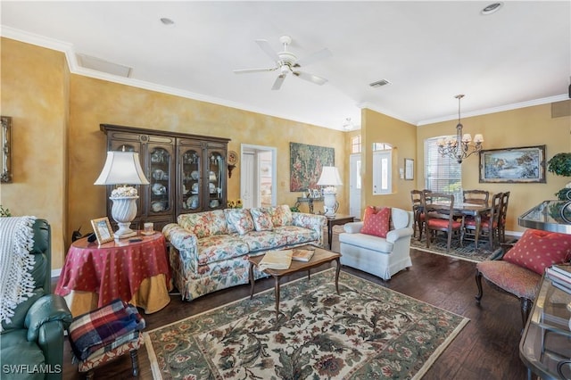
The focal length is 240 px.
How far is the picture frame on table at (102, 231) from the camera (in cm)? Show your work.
Edges: (98, 218), (106, 243)
True size ≈ 25.4 cm
Size in the image = √((106 − 98)² + (243 − 218)²) = 26 px
Depth = focal length × true size ÷ size in the image = 240 × 25.4 ÷ 26 = 234.5 cm
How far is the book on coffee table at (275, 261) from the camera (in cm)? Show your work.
Edges: (259, 262), (291, 260)
True size ≈ 32.6 cm
Size in the image = √((291 − 259)² + (262 − 260)²) = 32 px
Depth = focal length × true size ÷ size in the image = 240 × 32.6 ÷ 32 = 244.5 cm
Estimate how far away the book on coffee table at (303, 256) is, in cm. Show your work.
Edges: (292, 254), (313, 254)
True size ≈ 23.0 cm
Size in the image = 313 − 292 = 21 px
Depth = focal length × true size ÷ size in the image = 240 × 23.0 ÷ 21 = 262.9 cm
